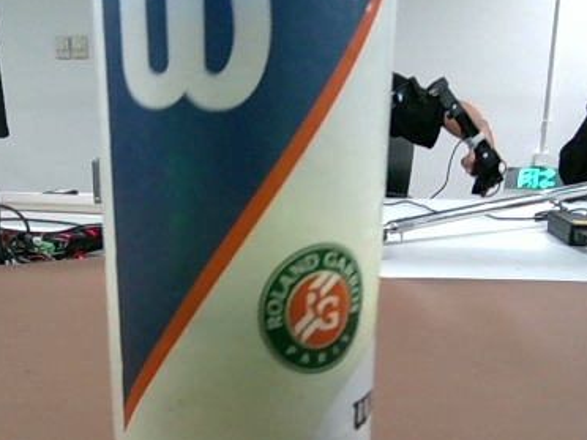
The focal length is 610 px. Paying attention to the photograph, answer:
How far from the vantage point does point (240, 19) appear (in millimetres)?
118

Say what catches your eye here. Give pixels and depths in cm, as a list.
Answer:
- can (246, 278): 13.0 cm

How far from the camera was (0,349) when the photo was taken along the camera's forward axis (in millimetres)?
408

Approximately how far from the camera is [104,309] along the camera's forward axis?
496 millimetres

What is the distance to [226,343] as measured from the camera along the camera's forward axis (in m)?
0.132

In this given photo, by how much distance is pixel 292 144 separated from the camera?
0.414 feet

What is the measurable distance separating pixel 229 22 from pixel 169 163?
0.098ft

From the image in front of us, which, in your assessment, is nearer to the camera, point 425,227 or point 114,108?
point 114,108

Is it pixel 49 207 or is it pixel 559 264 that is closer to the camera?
pixel 559 264

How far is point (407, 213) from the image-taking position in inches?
42.80

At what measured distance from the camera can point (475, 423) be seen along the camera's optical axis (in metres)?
0.325

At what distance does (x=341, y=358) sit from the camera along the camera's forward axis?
0.143 metres

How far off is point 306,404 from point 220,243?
0.143ft

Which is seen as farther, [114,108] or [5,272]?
[5,272]

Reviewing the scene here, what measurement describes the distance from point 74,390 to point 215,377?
25.0 centimetres

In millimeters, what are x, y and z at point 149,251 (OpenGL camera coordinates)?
(-32, -7, -132)

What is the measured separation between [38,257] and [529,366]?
0.526 m

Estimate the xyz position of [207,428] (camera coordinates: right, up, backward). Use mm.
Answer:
(-20, -47, -135)
